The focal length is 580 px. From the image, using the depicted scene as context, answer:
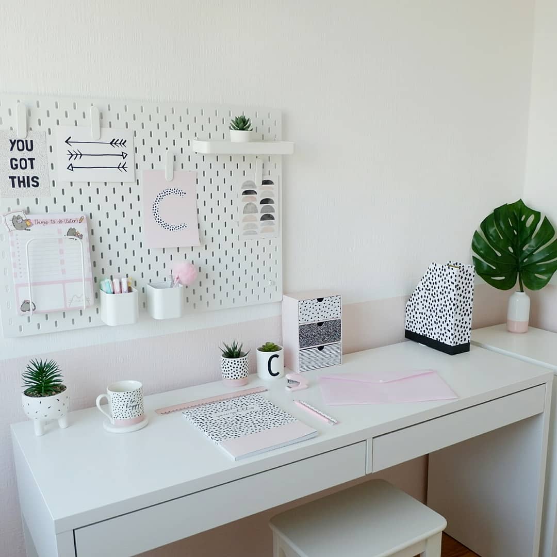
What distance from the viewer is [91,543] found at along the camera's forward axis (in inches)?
41.1

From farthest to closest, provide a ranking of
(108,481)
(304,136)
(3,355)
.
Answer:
(304,136) > (3,355) > (108,481)

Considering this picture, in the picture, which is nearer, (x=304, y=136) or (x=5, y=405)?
(x=5, y=405)

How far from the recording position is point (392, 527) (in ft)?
4.72

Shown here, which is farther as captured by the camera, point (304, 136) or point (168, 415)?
point (304, 136)

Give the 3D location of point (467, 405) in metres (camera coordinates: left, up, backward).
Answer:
(-0.51, -0.34, -1.55)

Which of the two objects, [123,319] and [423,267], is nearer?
[123,319]

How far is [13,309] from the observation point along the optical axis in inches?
53.6

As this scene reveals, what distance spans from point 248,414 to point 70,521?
496 millimetres

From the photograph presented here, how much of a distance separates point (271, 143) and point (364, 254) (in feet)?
1.81

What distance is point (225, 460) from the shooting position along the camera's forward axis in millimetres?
1210

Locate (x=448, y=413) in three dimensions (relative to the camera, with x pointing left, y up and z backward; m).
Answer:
(-0.45, -0.35, -1.52)

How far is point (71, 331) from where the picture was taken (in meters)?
1.46

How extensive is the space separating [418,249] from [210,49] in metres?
0.99

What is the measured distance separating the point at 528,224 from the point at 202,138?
138cm

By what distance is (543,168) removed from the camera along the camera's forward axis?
2236 millimetres

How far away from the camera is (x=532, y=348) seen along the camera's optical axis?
195 cm

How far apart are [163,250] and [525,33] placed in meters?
1.62

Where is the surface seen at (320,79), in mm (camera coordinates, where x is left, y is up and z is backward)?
(-125, 600, -1744)

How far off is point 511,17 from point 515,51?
0.40 ft

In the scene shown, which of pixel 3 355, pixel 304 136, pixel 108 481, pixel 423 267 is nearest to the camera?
pixel 108 481

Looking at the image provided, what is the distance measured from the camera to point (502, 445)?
6.31ft

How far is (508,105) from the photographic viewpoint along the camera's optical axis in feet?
7.22
